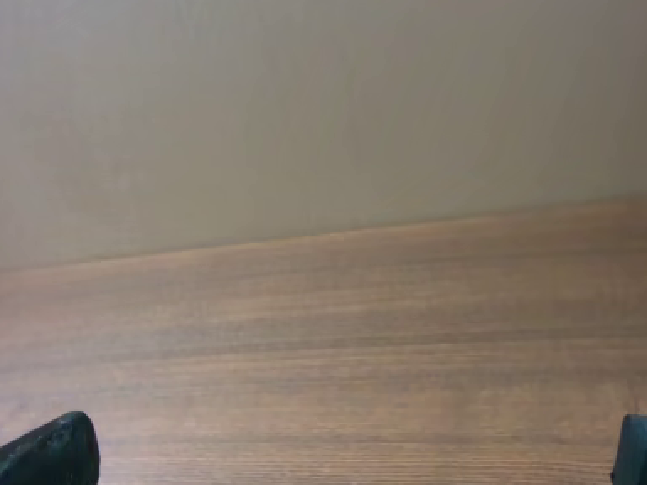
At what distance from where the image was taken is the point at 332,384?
406 mm

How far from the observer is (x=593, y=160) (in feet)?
1.824

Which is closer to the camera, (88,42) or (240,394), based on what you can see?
(240,394)

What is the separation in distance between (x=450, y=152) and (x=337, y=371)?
0.956ft

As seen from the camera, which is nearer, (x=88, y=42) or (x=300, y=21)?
(x=300, y=21)

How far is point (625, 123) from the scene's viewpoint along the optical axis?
1.745 feet

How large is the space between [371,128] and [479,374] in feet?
1.046

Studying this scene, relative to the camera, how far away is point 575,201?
57.9 centimetres

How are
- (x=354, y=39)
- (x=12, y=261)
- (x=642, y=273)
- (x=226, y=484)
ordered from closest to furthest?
(x=226, y=484) → (x=642, y=273) → (x=354, y=39) → (x=12, y=261)

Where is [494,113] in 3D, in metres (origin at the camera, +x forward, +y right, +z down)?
(0.561, 0.180, -0.135)

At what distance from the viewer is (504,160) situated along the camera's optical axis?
58.0 cm

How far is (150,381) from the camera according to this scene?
46.9 cm

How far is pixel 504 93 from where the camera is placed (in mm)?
549

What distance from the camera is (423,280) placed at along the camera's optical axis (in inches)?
19.99

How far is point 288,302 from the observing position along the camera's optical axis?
53.4 centimetres

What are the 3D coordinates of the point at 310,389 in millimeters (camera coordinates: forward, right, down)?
(407, -9, 109)

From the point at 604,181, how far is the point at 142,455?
1.666 ft

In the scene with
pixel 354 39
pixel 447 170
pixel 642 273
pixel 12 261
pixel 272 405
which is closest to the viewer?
pixel 272 405

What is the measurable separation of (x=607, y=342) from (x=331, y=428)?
0.201 m

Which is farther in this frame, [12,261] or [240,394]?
[12,261]

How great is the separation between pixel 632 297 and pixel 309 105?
0.378 meters

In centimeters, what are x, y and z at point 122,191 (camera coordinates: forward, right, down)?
(71.7, -25.5, -6.6)

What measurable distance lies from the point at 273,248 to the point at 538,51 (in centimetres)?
36.2
